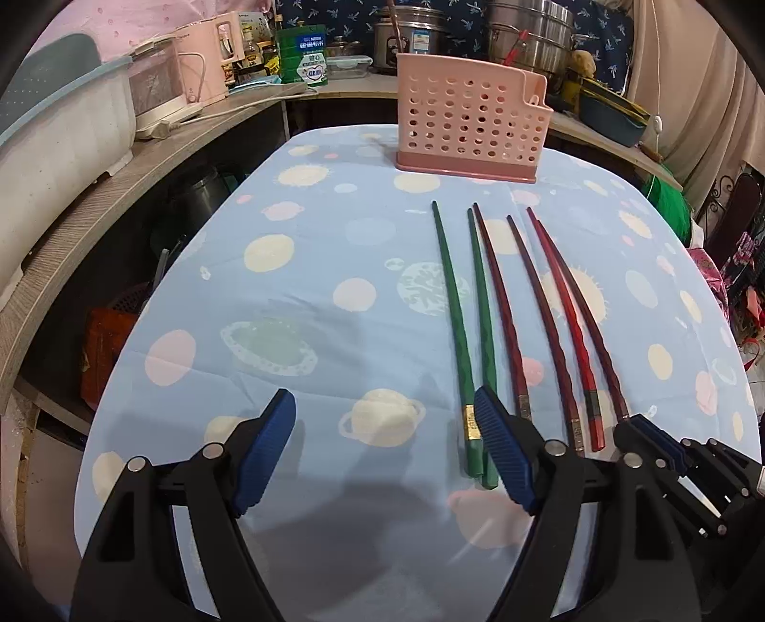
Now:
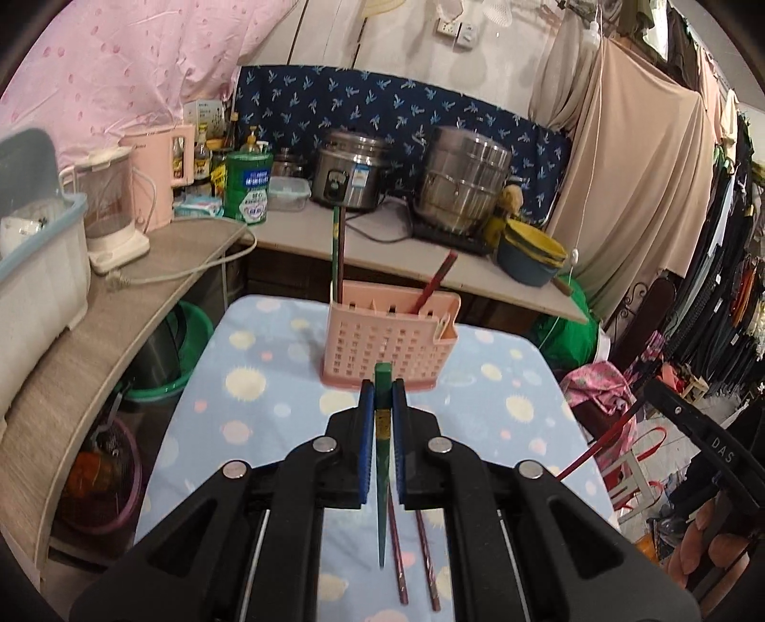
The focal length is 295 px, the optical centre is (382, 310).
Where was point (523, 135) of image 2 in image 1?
[582, 10]
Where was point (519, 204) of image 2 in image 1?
[592, 68]
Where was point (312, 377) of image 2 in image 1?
[385, 165]
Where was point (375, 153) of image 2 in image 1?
[433, 19]
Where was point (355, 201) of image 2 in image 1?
hidden
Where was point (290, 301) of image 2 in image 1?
[360, 125]
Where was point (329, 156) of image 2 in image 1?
[385, 26]
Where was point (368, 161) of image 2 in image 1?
[427, 26]
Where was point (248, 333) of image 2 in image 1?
[311, 146]
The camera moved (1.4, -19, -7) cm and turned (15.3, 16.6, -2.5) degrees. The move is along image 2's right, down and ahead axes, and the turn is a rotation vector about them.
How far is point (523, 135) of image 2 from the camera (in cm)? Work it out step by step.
Match in image 1: (582, 10)
Lens distortion: too large to triangulate
Estimated depth ≈ 97.3 cm
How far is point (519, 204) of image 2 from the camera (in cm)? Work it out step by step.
Match in image 1: (592, 68)
Lens distortion: too large to triangulate
Estimated depth ≈ 93.4 cm
